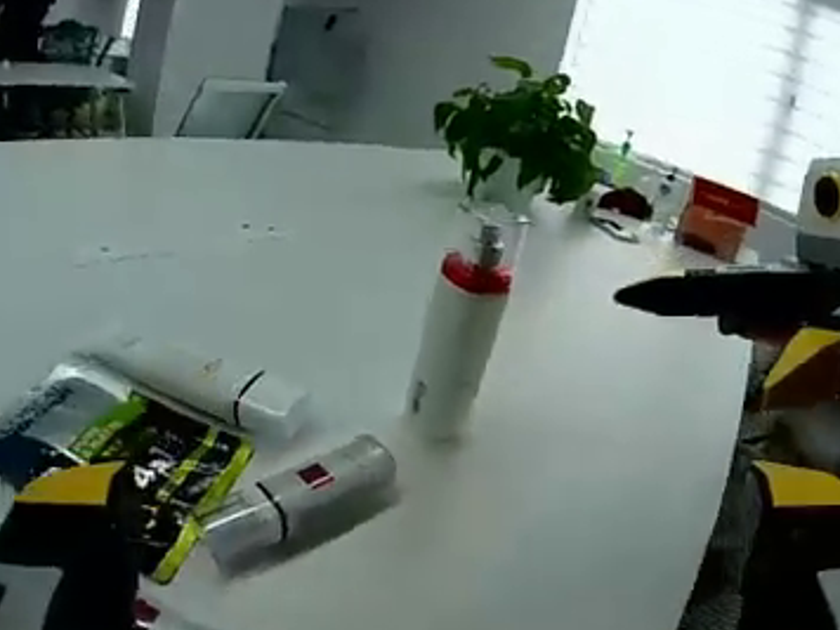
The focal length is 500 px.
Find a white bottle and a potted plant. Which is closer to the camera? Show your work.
White bottle: pixel (468, 298), depth ≈ 30.3 cm
Potted plant: pixel (520, 142), depth ≈ 98.8 cm
Compare the depths: 30.3 < 98.8
Closer: white bottle
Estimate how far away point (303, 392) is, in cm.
31.1
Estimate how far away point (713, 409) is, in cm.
46.3
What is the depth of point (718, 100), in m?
2.113
